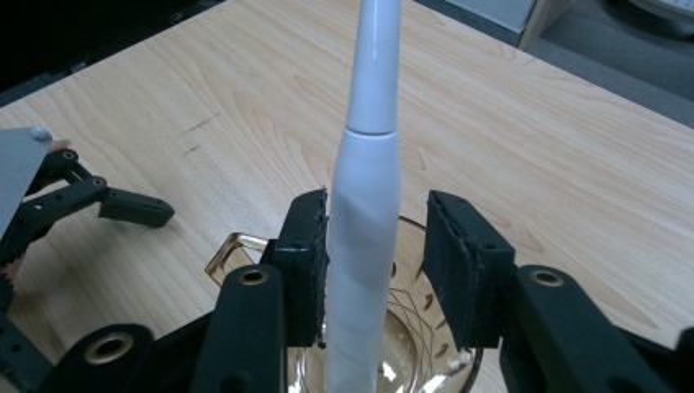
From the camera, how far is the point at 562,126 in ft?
0.975

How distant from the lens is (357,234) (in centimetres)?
9.4

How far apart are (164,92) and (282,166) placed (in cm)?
14.7

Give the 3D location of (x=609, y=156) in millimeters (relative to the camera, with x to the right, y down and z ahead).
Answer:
(209, -32, 280)

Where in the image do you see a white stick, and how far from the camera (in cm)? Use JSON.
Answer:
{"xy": [369, 203], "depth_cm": 9.0}

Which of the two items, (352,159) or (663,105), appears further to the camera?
(663,105)

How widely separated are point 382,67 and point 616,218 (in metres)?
0.253

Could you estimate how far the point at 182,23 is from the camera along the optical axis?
385 millimetres

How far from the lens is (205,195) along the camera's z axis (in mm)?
263

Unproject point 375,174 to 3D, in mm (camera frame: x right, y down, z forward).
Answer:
(7, -5, 87)

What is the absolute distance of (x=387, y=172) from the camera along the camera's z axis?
3.48 inches

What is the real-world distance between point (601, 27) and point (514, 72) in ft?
4.485

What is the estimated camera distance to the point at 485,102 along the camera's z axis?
0.314 m

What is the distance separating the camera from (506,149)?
0.934ft

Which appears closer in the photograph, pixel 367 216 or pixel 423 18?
pixel 367 216

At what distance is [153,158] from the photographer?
28.4cm

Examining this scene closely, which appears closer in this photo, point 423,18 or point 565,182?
point 565,182

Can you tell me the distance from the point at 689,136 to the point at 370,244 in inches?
13.52
